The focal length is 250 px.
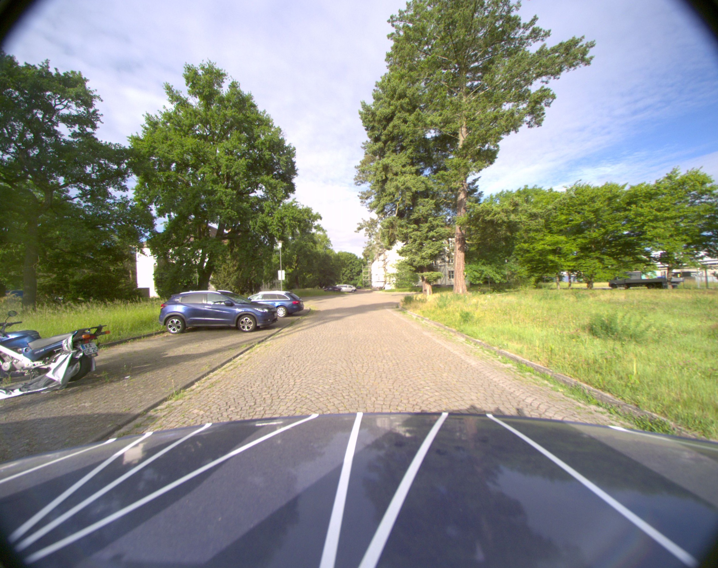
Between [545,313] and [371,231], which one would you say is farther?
[371,231]

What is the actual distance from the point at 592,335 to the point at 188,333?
13.2 metres

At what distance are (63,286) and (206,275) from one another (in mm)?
12204

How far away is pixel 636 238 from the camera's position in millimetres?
21594

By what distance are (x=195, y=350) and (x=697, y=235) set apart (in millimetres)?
36320

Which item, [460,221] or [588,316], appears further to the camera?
[460,221]

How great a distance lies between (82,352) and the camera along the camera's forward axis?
4.48 m

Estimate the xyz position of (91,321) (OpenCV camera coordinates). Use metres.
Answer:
(-8.83, 1.15, 8.28)

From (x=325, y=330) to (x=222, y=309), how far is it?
3895 mm

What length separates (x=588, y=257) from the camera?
25.8 metres

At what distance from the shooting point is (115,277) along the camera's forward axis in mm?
25516

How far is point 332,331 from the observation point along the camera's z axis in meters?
9.48

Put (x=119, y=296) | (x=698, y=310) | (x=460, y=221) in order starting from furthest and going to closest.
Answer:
(x=119, y=296) → (x=460, y=221) → (x=698, y=310)

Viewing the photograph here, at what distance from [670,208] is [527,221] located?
14000 mm

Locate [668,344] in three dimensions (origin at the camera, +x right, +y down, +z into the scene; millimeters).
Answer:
(6811, 1265, 5568)

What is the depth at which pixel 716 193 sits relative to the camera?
1912 centimetres

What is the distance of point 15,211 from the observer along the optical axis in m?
14.7

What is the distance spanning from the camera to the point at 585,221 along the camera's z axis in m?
24.6

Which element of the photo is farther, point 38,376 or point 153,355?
point 153,355

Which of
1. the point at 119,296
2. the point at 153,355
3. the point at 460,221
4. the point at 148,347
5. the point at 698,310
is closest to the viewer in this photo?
the point at 153,355

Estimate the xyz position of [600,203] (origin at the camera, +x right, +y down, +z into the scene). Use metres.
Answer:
(21.62, -7.48, 22.65)

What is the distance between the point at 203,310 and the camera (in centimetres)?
931

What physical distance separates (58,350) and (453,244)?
2664cm
